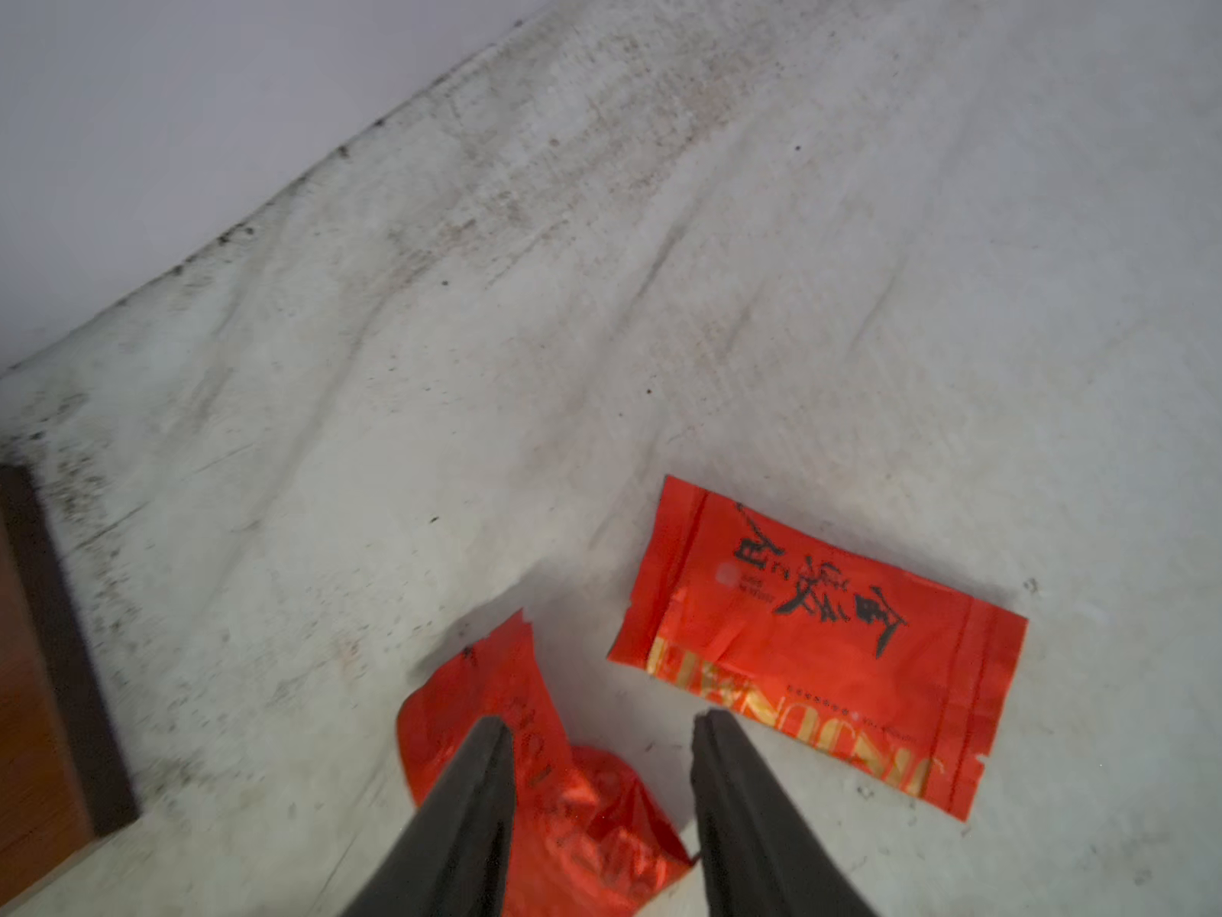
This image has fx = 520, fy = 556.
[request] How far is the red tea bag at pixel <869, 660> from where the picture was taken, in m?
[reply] 0.145 m, roughly.
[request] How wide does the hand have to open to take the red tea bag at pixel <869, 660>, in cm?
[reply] About 5.1 cm.
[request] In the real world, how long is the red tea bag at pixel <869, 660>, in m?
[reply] It's 0.105 m long.
